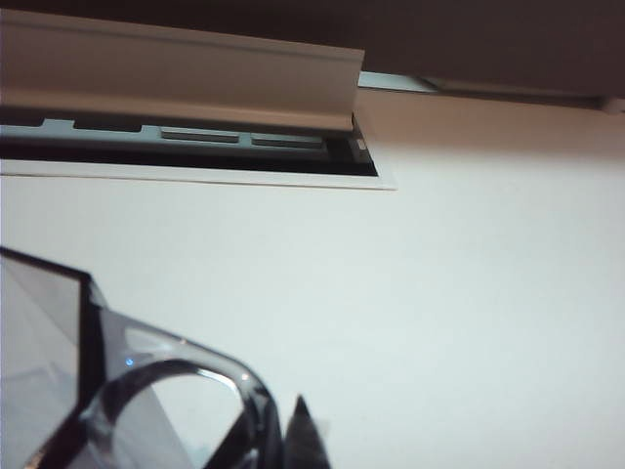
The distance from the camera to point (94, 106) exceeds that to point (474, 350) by 3.8 inches.
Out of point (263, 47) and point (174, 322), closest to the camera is point (174, 322).
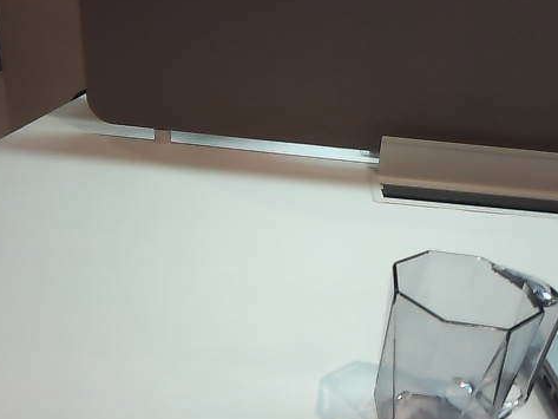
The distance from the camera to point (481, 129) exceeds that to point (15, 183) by 4.9 inches.
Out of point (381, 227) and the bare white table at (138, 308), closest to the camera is the bare white table at (138, 308).
